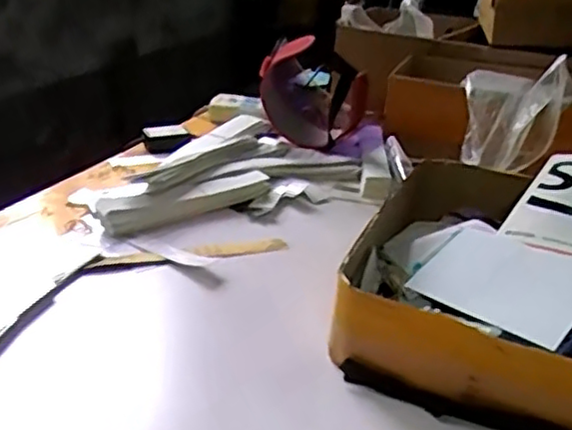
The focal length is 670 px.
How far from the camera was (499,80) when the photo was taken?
1002 mm

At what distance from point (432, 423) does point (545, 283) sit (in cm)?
19.1

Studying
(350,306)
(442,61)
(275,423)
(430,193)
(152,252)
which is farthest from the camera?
(442,61)

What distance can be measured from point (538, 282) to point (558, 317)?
51 millimetres

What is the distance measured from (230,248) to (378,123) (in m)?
0.429

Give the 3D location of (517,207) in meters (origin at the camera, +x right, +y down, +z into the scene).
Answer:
(0.271, -0.009, 0.775)

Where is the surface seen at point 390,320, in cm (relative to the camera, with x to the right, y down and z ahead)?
(9.0, 9.1, 57.3)

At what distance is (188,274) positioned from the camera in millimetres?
740

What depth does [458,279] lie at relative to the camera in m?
0.689

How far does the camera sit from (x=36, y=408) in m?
0.637

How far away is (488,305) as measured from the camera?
659mm

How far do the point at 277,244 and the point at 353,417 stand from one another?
0.274 metres

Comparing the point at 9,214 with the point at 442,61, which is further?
the point at 442,61

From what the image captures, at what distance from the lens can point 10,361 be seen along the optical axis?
0.627 m

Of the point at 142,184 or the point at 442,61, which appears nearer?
the point at 142,184

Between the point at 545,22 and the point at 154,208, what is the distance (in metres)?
0.731

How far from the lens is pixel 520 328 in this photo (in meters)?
0.627

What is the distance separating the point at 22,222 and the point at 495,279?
57.2cm

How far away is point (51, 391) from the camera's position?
651 millimetres

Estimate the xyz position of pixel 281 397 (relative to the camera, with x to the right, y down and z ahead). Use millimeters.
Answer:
(-5, 183, 672)

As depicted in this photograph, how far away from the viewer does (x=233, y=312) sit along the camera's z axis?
720 mm

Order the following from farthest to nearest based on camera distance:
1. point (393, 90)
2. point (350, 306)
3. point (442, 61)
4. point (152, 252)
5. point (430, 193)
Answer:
point (442, 61)
point (393, 90)
point (430, 193)
point (152, 252)
point (350, 306)

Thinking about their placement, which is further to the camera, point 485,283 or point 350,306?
point 485,283
